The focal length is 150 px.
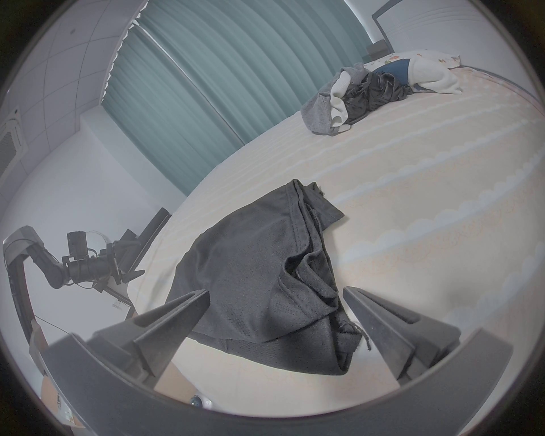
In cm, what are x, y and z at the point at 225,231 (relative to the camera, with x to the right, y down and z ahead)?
(-7.1, 1.9, 21.6)

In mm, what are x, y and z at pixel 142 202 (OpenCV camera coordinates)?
(-2085, -249, 1890)

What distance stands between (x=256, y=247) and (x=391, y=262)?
13.1cm

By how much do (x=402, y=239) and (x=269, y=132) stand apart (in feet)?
3.469

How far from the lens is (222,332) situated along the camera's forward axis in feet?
0.384

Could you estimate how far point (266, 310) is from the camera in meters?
0.106

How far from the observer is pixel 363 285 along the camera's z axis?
9.5 cm

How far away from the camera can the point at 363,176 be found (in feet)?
0.544

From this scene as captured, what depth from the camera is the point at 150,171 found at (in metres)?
2.008

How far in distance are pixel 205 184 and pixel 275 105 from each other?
1.064m

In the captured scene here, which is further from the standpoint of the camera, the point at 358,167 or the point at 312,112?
the point at 312,112

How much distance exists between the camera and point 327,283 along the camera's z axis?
0.348 feet

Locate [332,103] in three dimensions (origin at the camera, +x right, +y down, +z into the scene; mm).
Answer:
(136, -259, 266)

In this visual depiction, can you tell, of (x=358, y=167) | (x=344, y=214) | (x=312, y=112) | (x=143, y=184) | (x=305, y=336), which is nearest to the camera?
(x=305, y=336)

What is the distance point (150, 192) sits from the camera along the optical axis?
1989 mm

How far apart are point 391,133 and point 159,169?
2.977 metres

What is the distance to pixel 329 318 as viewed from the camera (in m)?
0.087

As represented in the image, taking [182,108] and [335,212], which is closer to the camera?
[335,212]

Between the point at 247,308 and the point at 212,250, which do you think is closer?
the point at 247,308

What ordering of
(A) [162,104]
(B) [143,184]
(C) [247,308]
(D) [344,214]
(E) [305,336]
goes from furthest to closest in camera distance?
1. (B) [143,184]
2. (A) [162,104]
3. (D) [344,214]
4. (C) [247,308]
5. (E) [305,336]

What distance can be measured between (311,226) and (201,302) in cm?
11.2

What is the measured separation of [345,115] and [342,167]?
18.6 centimetres

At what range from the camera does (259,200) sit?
22.9 centimetres
